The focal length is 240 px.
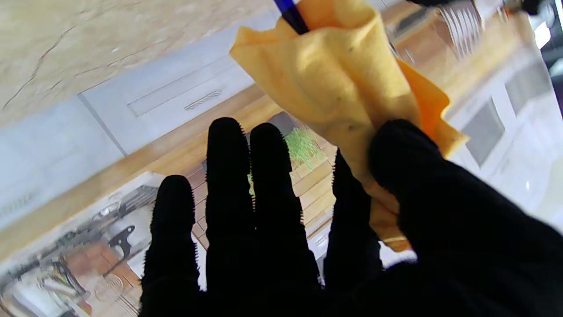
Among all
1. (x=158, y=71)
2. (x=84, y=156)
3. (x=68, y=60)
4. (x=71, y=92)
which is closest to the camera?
(x=68, y=60)

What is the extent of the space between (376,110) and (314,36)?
3.6 cm

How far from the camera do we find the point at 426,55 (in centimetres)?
63.8

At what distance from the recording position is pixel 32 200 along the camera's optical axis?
365 mm

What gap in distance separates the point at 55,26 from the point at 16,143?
0.829 feet

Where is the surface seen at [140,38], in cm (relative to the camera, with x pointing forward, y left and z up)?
(32.9, 19.4, 16.5)

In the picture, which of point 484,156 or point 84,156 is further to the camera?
point 484,156

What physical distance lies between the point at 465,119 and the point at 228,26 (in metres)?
0.670

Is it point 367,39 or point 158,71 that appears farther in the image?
point 158,71

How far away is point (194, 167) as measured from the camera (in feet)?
1.522

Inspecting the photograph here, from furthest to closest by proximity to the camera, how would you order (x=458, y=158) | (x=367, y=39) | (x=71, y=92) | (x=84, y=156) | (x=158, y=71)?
(x=458, y=158), (x=158, y=71), (x=84, y=156), (x=71, y=92), (x=367, y=39)

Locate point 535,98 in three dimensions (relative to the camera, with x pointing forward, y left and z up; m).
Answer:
(0.805, -0.869, 0.202)

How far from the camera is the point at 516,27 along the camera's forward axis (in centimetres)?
79.1

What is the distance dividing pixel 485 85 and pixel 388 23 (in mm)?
385

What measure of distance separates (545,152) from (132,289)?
4.101 feet

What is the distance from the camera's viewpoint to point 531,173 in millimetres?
762

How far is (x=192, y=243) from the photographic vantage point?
0.381 ft

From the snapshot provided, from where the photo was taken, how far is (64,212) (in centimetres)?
37.8

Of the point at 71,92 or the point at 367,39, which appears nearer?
the point at 367,39

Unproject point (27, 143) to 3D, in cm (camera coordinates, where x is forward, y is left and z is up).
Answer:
(36.6, 39.4, 2.3)

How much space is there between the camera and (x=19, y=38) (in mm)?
217

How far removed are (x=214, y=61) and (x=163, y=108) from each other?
136mm

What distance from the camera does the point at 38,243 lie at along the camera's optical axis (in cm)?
36.2
